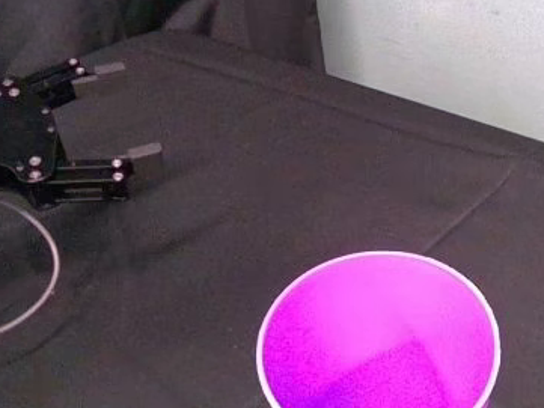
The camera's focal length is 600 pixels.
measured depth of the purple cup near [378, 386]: 179 millimetres
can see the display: no
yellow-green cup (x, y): no yellow-green cup in view
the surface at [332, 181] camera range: 485 millimetres
